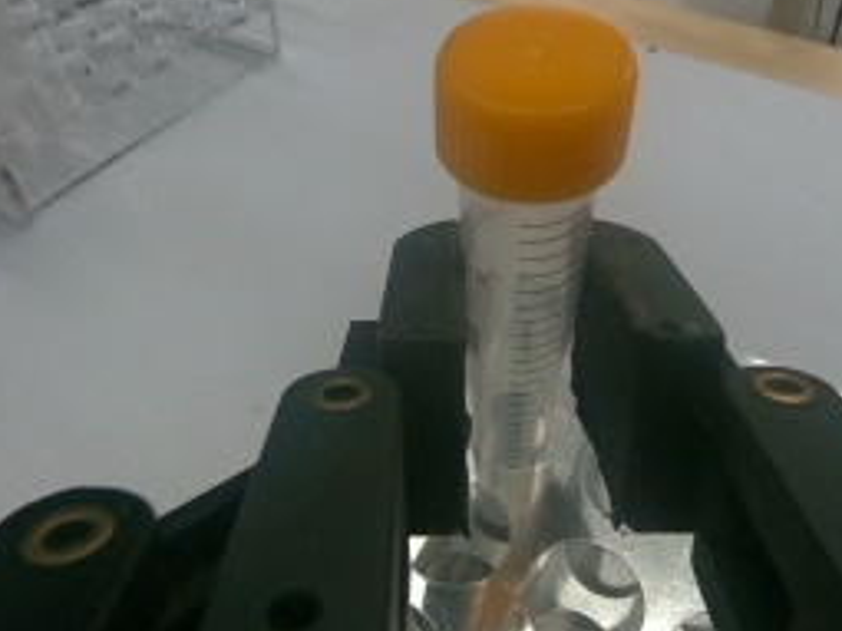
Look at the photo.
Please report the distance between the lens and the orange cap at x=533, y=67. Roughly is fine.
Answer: Roughly 6 cm
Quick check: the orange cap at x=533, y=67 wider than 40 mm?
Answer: No
